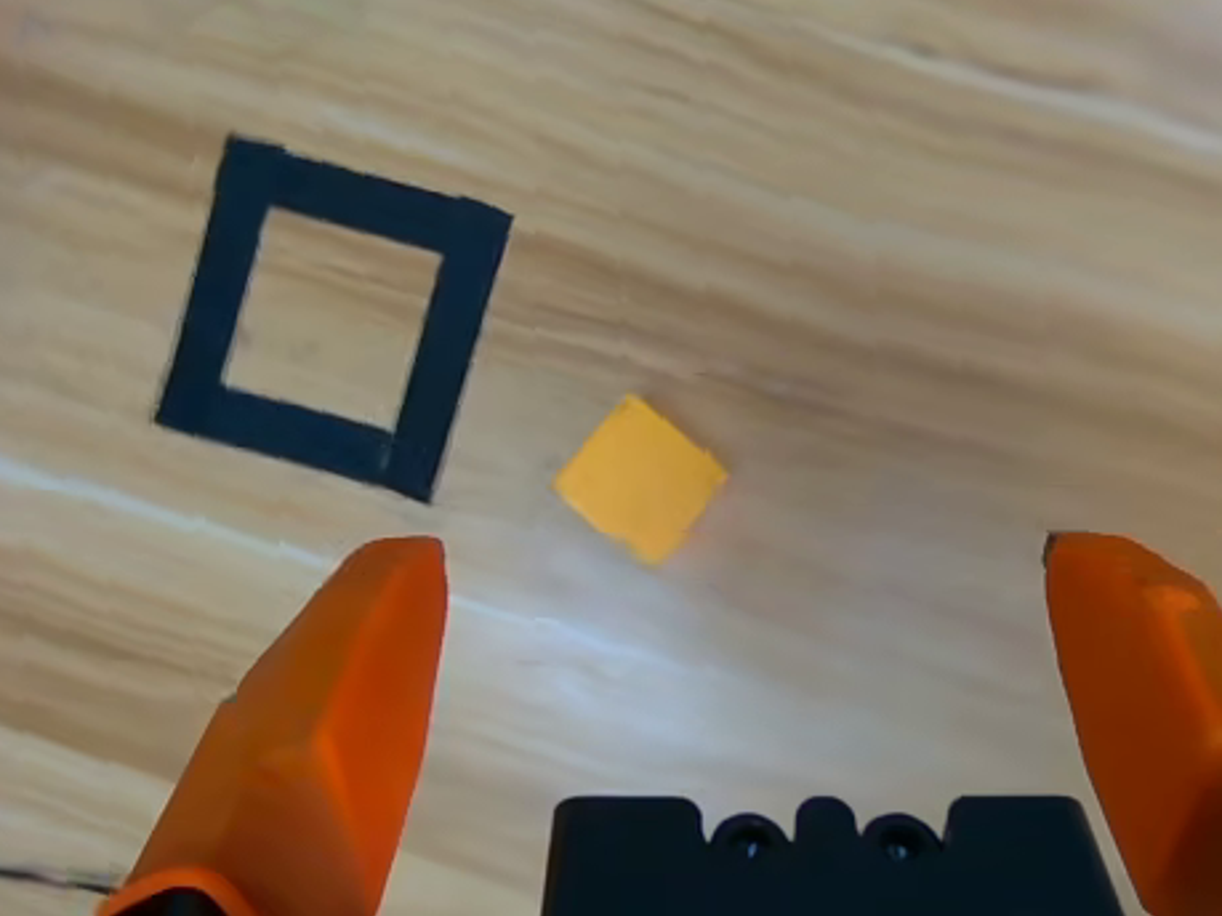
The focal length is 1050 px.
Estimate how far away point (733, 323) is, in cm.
35.0
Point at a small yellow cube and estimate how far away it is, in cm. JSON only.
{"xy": [642, 483], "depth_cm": 33.3}
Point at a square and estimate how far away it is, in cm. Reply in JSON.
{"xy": [259, 177], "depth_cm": 35.3}
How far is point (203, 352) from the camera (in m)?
0.356
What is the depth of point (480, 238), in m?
0.351
